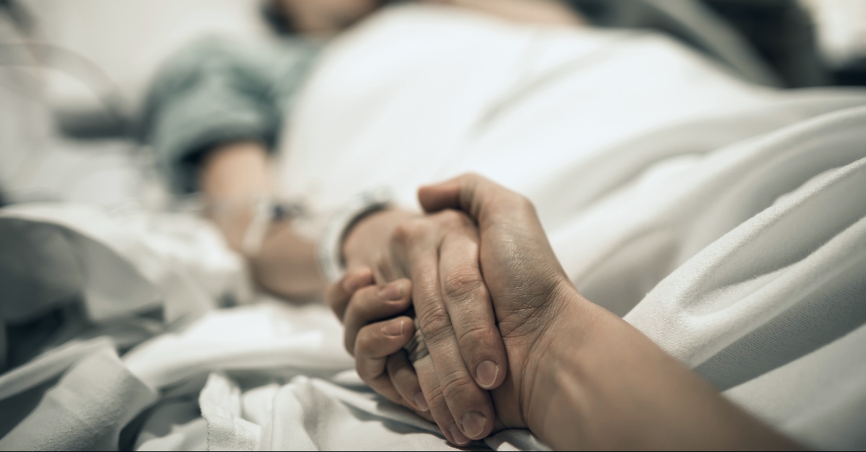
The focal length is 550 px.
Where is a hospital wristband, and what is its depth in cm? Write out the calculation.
Pixel: (343, 228)
Opposite edges: (320, 267), (379, 188)
Span in pixels = √((379 − 320)² + (267 − 188)²) = 99 px
Physical span ≈ 6.0 cm
Distance = focal length × physical span ÷ span in pixels = 550 × 6.0 ÷ 99 = 33.3 cm
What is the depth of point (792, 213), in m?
0.212
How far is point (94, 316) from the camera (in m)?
0.291
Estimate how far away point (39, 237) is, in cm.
28.3
